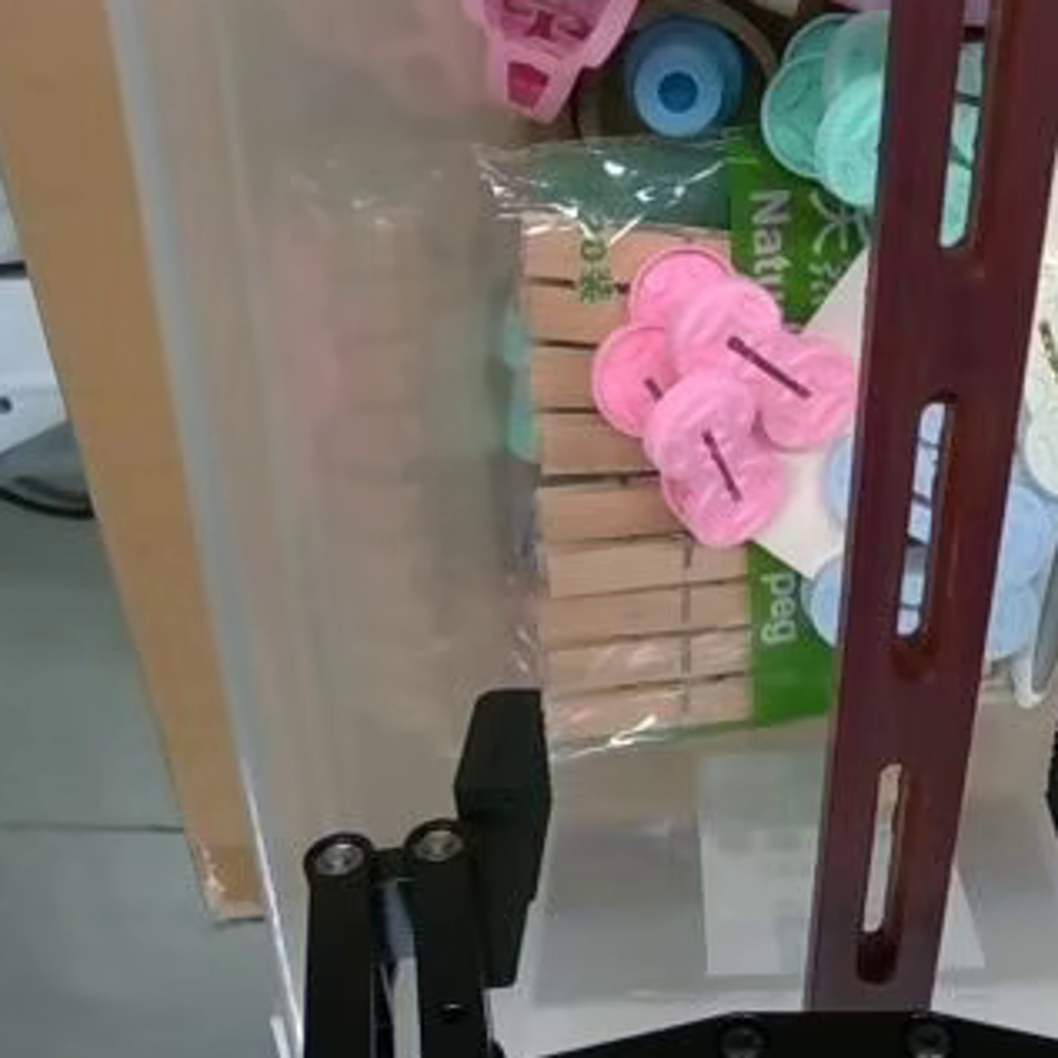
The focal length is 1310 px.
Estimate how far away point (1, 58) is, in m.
0.296
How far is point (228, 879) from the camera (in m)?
0.397
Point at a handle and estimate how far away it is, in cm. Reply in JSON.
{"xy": [969, 298], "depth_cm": 15.1}
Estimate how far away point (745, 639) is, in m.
0.332
